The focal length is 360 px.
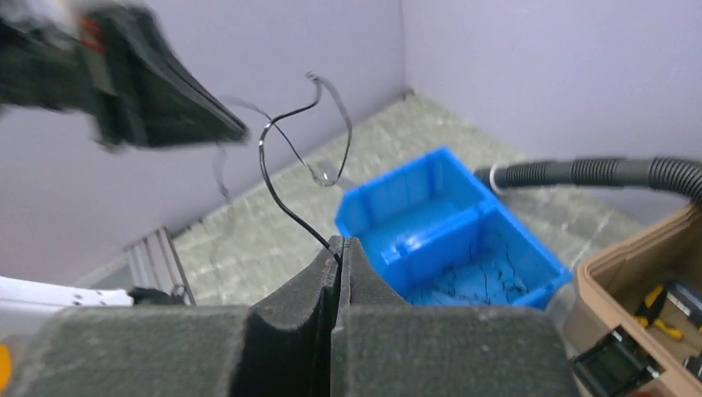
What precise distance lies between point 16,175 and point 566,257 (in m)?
0.928

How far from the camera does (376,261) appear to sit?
65.4cm

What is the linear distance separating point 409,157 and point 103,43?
0.641 m

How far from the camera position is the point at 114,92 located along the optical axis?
0.253 m

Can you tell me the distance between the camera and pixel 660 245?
42.4cm

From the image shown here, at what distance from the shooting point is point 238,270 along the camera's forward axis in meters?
0.707

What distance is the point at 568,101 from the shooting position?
603 mm

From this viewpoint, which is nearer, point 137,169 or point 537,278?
point 537,278

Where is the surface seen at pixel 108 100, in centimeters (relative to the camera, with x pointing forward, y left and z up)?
(25.8, 18.1, 7.0)

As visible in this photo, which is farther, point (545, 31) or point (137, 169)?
point (137, 169)

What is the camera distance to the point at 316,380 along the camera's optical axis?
0.061m

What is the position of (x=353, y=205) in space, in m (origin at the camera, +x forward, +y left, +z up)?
(0.643, 0.006, -0.015)

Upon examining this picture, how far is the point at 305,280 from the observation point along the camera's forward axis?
9.4cm

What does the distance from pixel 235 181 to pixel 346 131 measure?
0.310m

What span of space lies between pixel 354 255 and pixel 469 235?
0.491m

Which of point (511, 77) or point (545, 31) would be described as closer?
point (545, 31)

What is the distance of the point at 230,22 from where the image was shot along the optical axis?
25.48 inches

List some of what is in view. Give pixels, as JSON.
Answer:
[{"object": "black cable", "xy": [286, 207]}]
